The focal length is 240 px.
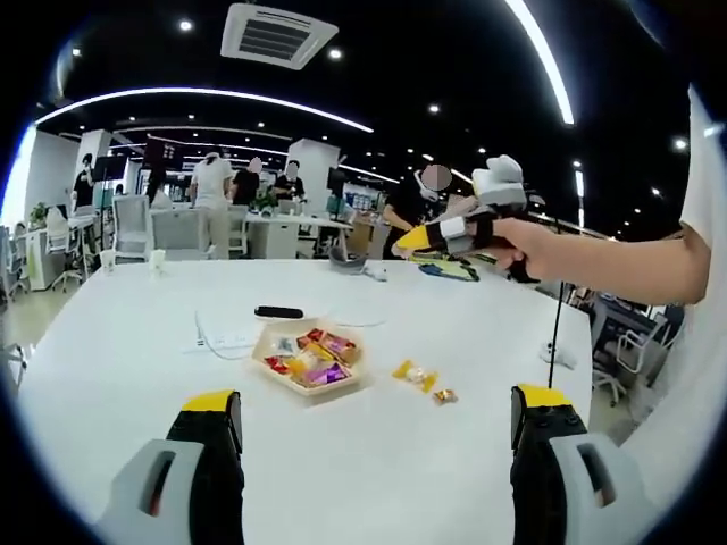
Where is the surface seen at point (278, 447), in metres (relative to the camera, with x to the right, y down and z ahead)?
(-0.112, 0.204, 0.223)

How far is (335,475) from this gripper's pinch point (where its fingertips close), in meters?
0.194

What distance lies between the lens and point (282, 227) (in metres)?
2.656

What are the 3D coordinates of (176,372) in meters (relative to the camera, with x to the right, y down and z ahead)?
(-0.315, 0.151, 0.271)

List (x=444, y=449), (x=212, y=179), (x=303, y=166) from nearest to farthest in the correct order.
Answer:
(x=444, y=449), (x=212, y=179), (x=303, y=166)

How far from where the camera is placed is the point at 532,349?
0.589 metres

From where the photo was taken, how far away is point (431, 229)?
0.297 metres

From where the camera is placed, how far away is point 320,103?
3445 millimetres

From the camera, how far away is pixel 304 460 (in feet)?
0.710

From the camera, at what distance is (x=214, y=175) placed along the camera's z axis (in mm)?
1728

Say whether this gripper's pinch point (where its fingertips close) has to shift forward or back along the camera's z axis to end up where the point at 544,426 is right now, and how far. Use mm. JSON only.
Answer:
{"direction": "back", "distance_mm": 65}

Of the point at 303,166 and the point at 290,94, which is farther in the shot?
the point at 303,166

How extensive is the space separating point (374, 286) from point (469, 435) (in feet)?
2.194

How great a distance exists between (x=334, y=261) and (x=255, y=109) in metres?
4.975

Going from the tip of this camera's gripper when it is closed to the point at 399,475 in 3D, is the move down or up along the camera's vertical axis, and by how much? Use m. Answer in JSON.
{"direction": "down", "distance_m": 0.183}

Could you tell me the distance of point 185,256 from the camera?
1301mm

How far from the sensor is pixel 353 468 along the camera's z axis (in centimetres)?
21.9

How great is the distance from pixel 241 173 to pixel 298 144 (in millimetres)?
2551

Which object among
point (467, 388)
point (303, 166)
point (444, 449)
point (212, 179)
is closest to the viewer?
point (444, 449)

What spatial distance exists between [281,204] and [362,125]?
6.807 ft

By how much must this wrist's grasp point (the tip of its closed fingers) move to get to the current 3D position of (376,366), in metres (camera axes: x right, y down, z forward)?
(0.012, 0.114, 0.312)

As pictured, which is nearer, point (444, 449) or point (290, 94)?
point (444, 449)

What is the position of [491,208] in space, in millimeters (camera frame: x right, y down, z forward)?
(148, -88, 262)

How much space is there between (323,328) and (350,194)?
5.658 m

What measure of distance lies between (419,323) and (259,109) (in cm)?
537.5

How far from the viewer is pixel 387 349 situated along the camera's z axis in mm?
504
